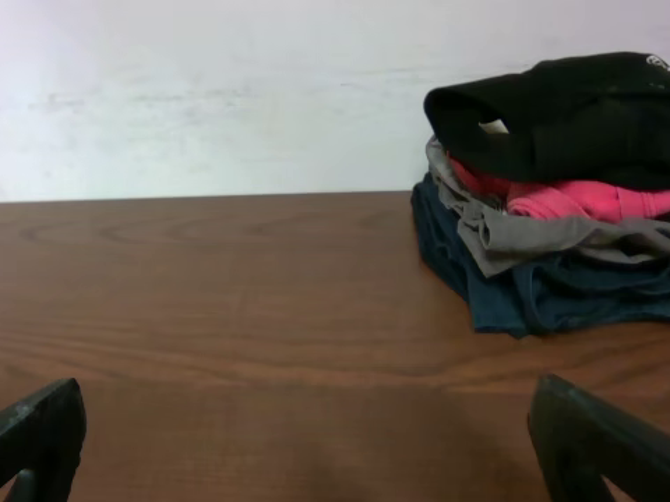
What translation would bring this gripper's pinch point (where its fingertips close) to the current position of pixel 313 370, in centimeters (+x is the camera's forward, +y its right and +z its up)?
(24.8, -1.0, -5.6)

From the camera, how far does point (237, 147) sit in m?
0.600

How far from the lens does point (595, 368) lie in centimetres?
33.5

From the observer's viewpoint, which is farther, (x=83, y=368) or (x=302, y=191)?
(x=302, y=191)

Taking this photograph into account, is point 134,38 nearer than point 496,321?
No

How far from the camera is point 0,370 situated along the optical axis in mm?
350

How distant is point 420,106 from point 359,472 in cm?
43.3

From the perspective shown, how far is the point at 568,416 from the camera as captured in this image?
8.4 centimetres

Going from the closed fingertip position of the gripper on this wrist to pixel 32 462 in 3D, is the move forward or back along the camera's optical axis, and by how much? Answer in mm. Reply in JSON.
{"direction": "back", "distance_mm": 18}

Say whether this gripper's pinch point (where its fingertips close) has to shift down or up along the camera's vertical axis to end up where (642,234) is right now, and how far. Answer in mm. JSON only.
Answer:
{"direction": "up", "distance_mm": 45}

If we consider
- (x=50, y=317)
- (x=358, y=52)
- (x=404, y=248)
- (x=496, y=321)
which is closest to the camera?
(x=496, y=321)

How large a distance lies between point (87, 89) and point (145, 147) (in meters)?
0.102

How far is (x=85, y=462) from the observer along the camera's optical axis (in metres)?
0.278

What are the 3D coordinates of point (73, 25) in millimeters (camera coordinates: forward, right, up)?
(532, -323, 279)

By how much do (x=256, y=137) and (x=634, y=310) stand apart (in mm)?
450

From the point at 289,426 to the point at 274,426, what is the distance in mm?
10

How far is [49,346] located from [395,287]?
312 millimetres

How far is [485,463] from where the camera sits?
273mm

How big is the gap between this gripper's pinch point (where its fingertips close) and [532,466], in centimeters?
23.3

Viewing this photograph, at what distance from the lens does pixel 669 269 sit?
33.5 centimetres

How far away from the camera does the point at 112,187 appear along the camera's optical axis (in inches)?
25.22

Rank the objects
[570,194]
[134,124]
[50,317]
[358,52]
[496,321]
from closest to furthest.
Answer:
1. [570,194]
2. [496,321]
3. [50,317]
4. [358,52]
5. [134,124]

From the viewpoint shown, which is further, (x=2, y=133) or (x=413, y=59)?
(x=2, y=133)

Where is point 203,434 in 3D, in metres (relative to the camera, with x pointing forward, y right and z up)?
(0.295, -0.088, -0.122)

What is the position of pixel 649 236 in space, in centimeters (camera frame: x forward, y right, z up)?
(31.5, 20.9, 1.0)

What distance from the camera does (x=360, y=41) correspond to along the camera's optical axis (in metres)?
0.527
